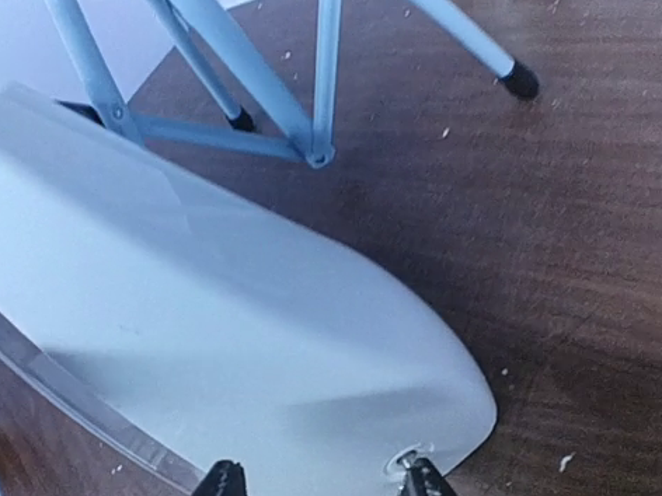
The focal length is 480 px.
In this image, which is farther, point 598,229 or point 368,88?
point 368,88

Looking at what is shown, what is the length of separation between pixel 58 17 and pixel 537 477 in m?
0.272

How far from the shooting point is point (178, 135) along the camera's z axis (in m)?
0.227

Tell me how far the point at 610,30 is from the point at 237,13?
0.557 meters

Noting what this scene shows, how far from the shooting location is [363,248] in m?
0.276

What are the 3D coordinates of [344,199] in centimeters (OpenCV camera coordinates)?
(0.9, -3.1, 30.8)

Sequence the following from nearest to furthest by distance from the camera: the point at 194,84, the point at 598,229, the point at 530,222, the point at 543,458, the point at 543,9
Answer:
the point at 543,458 < the point at 598,229 < the point at 530,222 < the point at 543,9 < the point at 194,84

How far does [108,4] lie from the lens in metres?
0.682

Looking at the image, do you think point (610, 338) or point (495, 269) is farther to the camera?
point (495, 269)

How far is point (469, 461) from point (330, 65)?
8.16 inches

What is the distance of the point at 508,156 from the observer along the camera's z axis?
256 millimetres

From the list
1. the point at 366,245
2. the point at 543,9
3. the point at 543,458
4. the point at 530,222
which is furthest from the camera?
the point at 543,9

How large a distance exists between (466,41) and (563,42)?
0.098 meters

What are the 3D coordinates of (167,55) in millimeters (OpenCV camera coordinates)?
(-278, -328, 733)

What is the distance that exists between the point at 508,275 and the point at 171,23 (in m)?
0.266

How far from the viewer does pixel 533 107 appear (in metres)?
0.265

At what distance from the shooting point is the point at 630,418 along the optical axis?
15.4 cm

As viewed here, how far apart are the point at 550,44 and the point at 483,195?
0.136 m

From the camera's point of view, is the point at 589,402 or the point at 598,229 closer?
the point at 589,402

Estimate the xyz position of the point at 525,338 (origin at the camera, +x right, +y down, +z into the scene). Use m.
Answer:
(0.086, 0.041, 0.198)

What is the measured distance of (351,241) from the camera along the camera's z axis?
284mm

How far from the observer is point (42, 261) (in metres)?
0.087

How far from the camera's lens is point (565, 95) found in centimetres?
25.6
